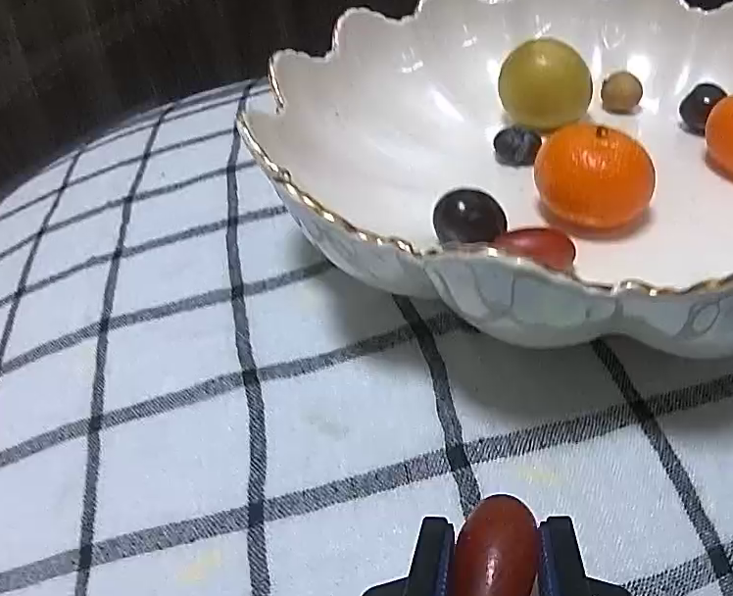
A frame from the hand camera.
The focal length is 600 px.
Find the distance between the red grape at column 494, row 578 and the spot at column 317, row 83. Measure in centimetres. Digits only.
23.2
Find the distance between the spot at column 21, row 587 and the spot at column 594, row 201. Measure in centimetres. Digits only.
24.5
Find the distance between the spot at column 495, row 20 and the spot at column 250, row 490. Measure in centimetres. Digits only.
28.5
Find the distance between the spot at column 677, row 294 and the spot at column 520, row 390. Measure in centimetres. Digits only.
7.3
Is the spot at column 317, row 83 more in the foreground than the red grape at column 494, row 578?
no
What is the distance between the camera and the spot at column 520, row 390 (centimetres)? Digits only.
18.5
